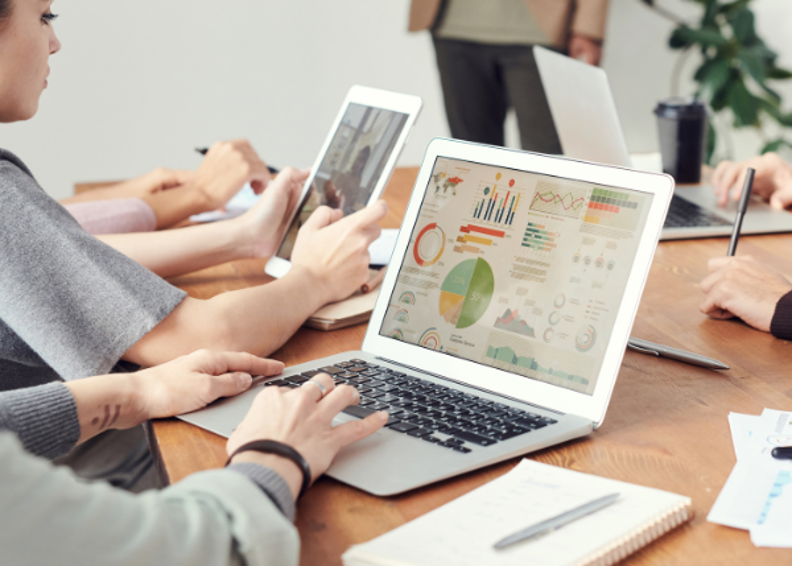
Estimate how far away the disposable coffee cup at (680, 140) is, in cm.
161.6
